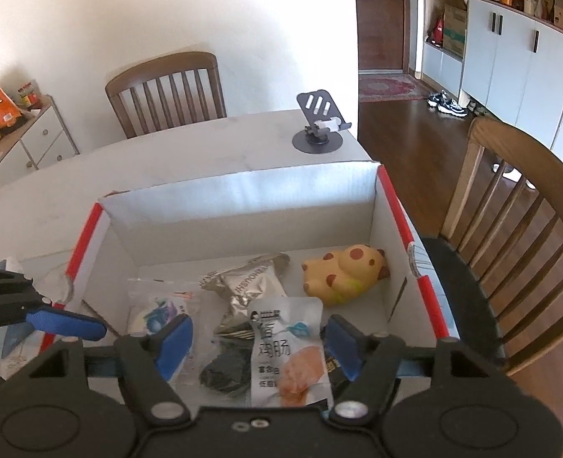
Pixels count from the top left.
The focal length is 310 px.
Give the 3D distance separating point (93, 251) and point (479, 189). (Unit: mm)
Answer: 1802
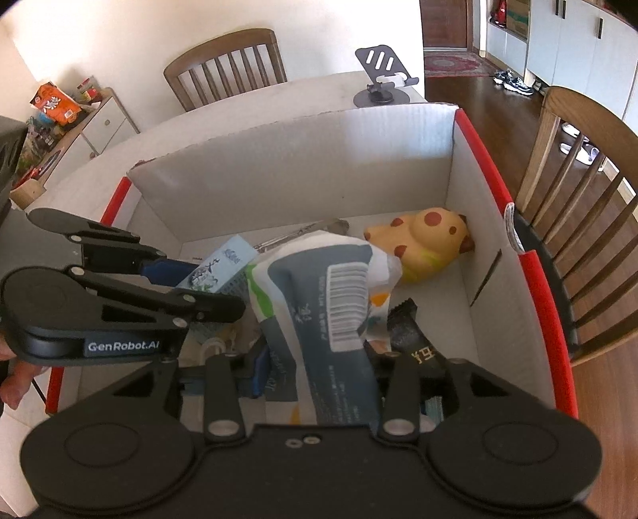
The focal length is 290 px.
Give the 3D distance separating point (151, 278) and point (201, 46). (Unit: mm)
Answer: 1081
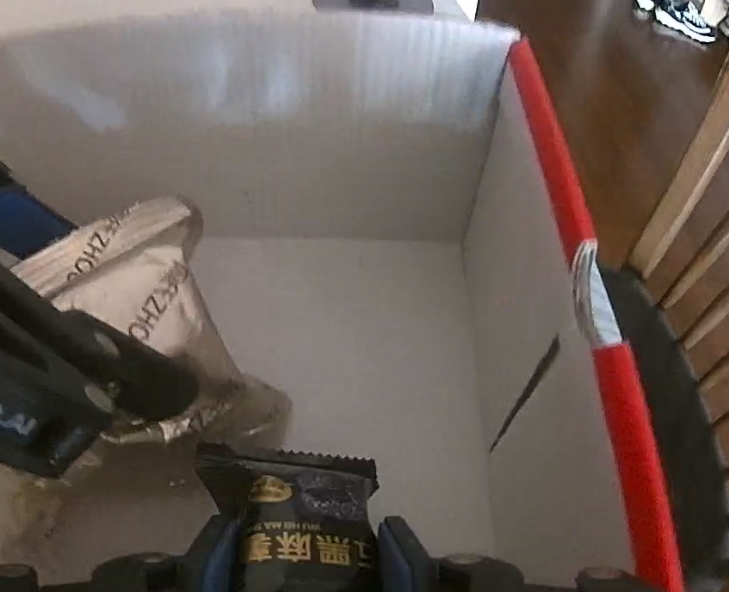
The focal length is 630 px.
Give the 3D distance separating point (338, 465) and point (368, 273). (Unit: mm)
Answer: 119
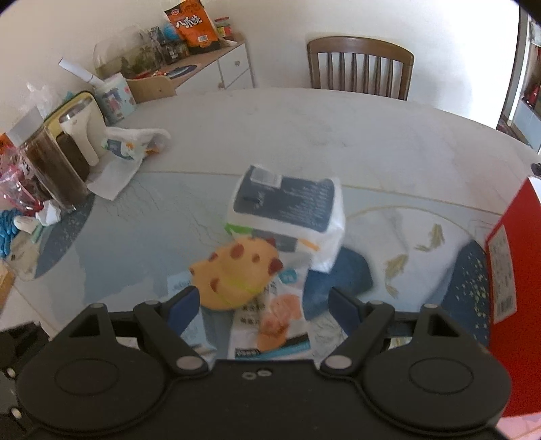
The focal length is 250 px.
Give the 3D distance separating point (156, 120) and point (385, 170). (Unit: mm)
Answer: 491
